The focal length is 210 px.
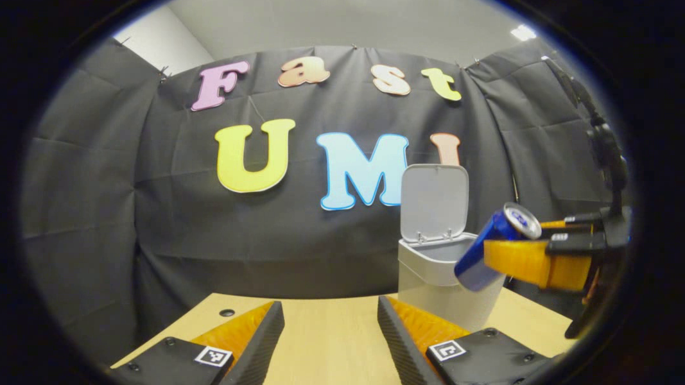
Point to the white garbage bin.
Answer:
[438,277]

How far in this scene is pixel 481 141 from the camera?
0.843m

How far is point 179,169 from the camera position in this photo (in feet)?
2.244

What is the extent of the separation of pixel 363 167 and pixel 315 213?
26.6cm

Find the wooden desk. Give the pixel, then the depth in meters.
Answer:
(332, 366), 0.305 meters

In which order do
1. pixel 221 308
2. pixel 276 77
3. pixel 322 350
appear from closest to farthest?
1. pixel 322 350
2. pixel 221 308
3. pixel 276 77

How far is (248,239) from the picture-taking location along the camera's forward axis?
2.297 ft

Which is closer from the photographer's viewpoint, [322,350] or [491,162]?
[322,350]

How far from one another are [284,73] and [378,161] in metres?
0.655

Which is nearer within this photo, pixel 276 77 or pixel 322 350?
pixel 322 350

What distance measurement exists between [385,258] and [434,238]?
0.300 m

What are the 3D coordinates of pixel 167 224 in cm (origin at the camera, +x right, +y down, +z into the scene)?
(-76.2, 13.5, 64.9)

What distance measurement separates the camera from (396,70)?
850mm

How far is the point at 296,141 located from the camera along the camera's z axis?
0.760 metres

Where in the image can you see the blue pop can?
[476, 265]

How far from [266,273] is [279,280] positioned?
0.060m

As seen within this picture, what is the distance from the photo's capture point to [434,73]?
0.863m

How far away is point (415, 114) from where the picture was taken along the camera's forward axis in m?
0.837

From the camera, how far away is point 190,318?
1.401 feet

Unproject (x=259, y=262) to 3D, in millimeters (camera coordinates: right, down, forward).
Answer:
(-317, 303, 697)
